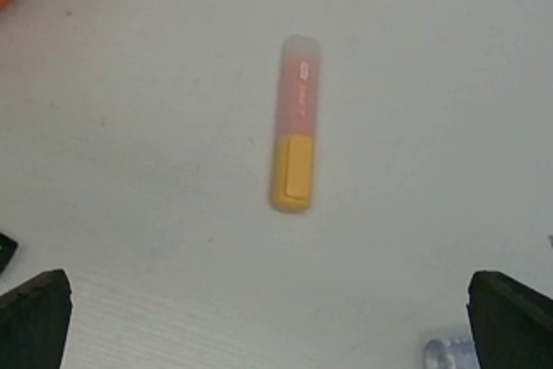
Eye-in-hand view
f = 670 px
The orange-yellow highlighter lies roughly 26.6 centimetres from the fingertips.
